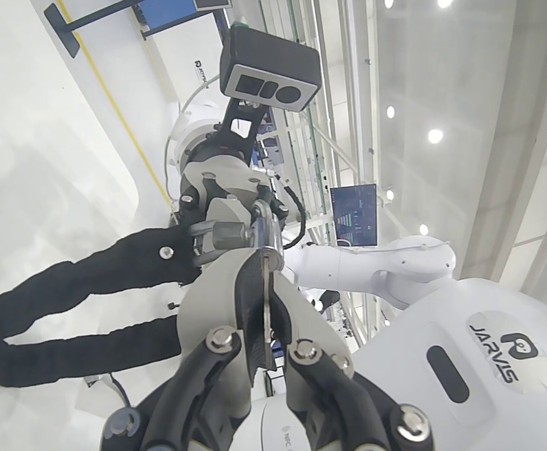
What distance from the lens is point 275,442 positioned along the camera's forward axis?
0.362 metres

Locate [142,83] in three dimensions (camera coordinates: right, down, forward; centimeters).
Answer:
(-156.3, -168.8, 368.7)

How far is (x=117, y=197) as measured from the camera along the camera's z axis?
0.527 metres

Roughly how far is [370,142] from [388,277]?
5825 mm

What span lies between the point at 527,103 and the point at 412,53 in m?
1.707

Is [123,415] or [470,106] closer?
[123,415]

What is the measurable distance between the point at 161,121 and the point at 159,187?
53.26 inches

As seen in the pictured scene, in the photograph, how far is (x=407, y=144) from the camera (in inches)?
207.82

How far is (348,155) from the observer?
6226 mm

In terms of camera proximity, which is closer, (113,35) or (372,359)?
(372,359)

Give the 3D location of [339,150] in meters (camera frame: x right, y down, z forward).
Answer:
(1.315, -1.465, 6.130)

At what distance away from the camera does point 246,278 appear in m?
0.112

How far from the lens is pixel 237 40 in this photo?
199mm

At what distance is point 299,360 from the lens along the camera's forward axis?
0.081 m

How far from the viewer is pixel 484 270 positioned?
16.431ft

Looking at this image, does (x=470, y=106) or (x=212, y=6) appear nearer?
(x=212, y=6)

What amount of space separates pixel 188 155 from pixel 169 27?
4692 millimetres
